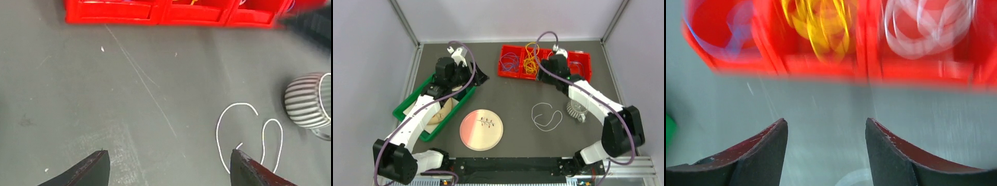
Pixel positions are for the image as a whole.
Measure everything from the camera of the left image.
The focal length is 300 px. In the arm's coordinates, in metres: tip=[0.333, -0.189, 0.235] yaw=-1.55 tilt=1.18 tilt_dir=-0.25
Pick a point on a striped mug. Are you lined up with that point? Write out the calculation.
Striped mug: at (314, 100)
Where the gripper would land, going straight down: (64, 173)
Gap right in the image ≈ 0.382 m
Gap up in the image ≈ 0.126 m
Image right, in the arm's axes = (cos(yaw), sin(yaw)) = (cos(-1.55), sin(-1.55)) = (0.021, -1.000)
Image up, in the arm's axes = (-sin(yaw), cos(yaw)) = (1.000, 0.021)
Move = gap right * image right + gap up * image up = 0.382 * (0.021, -1.000) + 0.126 * (1.000, 0.021) = (0.134, -0.379) m
Goal = tip + move = (0.333, -0.189) + (0.134, -0.379) = (0.467, -0.568) m
Length of the move = sqrt(0.134^2 + (-0.379)^2) = 0.402 m
Lined up (within 0.02 m)? 0.402 >= 0.02, so no
